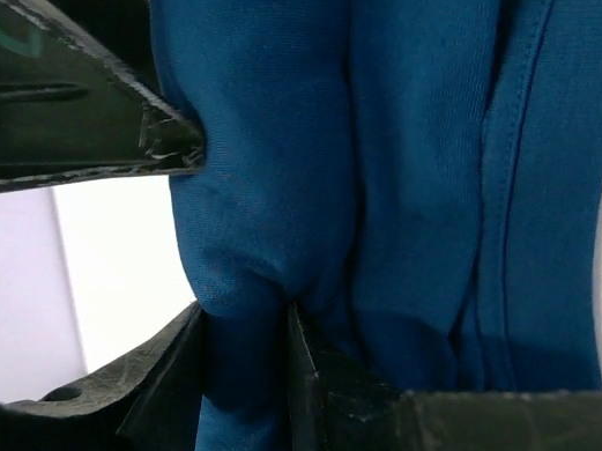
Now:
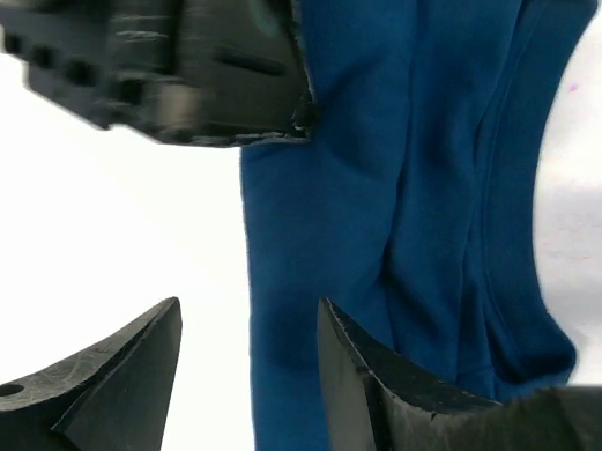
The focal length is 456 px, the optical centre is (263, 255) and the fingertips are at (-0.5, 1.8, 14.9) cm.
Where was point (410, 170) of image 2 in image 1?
[367, 174]
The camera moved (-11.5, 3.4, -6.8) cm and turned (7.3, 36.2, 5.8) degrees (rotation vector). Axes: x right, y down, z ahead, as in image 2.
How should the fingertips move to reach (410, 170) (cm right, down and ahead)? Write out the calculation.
Same point in image 1: (367, 174)
Lens distortion: small
With the camera's turn undone = (367, 174) rotated by (-7.3, -36.2, -5.8) degrees = (60, 237)
Disparity in x = 60 − 410 = -350 px
Pixels from centre = 60 − 263 = -203 px
Depth = (focal length × move right − pixels from centre × move ahead) ÷ disparity = (456 × (-11.5) − (-203) × (-6.8)) ÷ (-350) = (-5244 − 1380.4) ÷ (-350) = -6624.4 ÷ (-350) = 18.9 cm
Right of the camera = (x − centre x) × depth ÷ focal length = (410 − 263) × 18.9 ÷ 456 = 6.1 cm
Down from the camera = (y − centre y) × depth ÷ focal length = (170 − 255) × 18.9 ÷ 456 = -3.5 cm
Offset = (right, down, depth) − fingertips = (6.1, -3.5, 18.9) − (-0.5, 1.8, 14.9) = (6.6, -5.3, 4.0) cm
Between the fingers? no
